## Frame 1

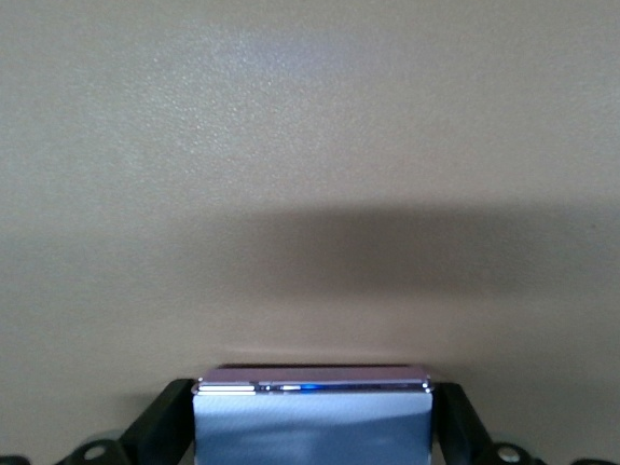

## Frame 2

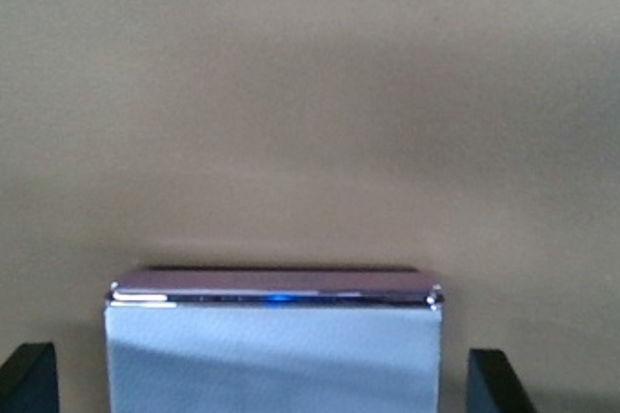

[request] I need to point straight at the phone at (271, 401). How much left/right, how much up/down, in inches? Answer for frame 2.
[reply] 0.0 in right / 0.2 in down
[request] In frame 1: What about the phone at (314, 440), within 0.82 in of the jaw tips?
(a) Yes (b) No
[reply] b
